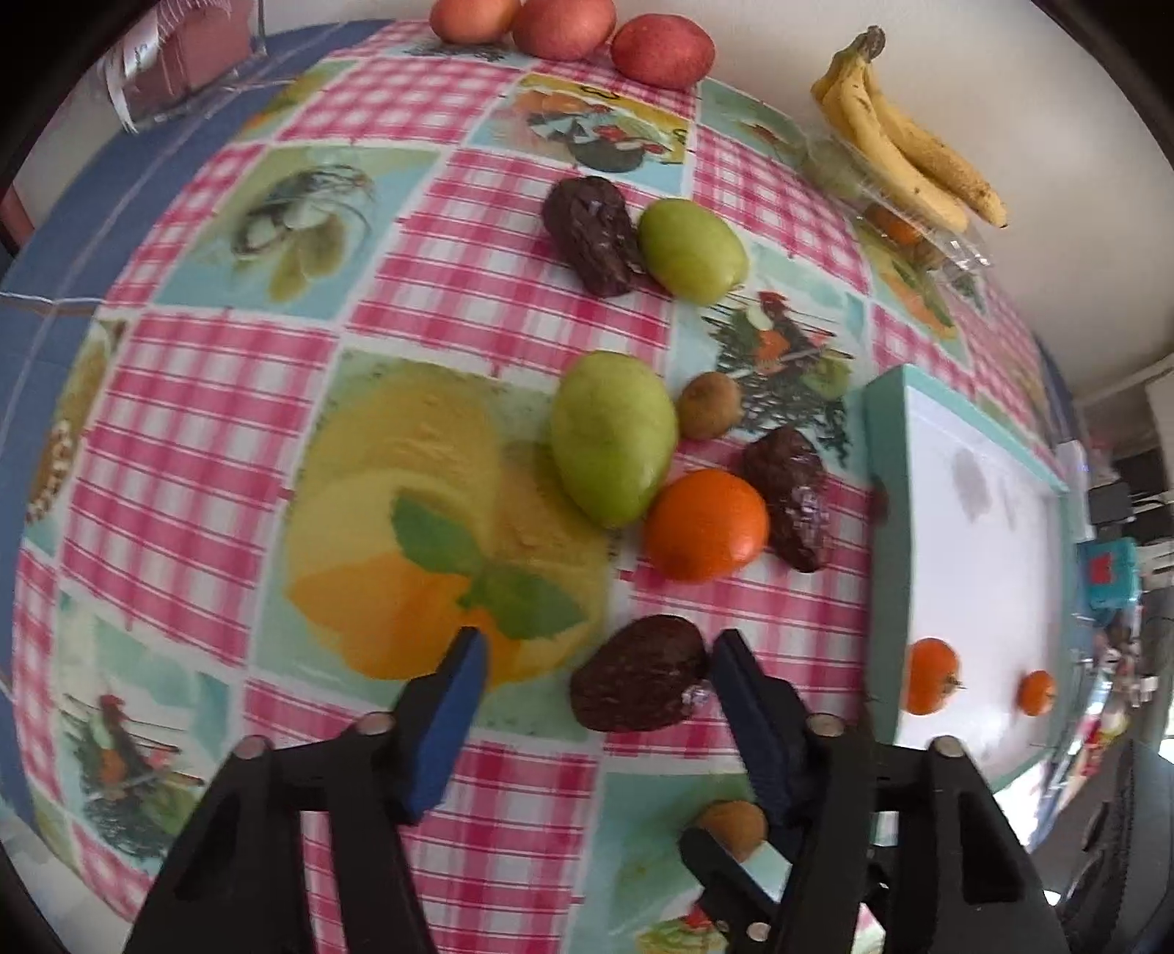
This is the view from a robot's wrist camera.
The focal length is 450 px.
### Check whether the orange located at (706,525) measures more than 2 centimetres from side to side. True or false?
true

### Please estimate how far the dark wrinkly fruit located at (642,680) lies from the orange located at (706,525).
My estimate is 4.6 centimetres.

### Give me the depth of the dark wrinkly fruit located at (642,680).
The depth is 11.6 centimetres.

